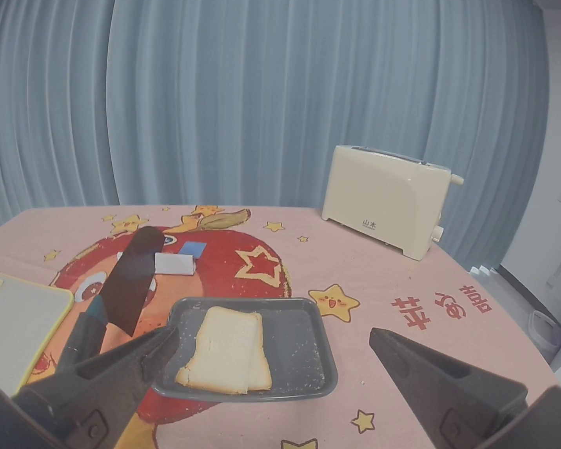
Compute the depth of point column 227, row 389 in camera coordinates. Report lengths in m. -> 0.121 m
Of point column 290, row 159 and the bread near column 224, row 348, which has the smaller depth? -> the bread near column 224, row 348
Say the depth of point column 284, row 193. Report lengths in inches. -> 39.2 in
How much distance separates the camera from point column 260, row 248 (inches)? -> 12.9 in
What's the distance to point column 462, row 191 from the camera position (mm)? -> 1096 mm
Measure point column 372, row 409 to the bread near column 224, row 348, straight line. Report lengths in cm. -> 13.6 cm
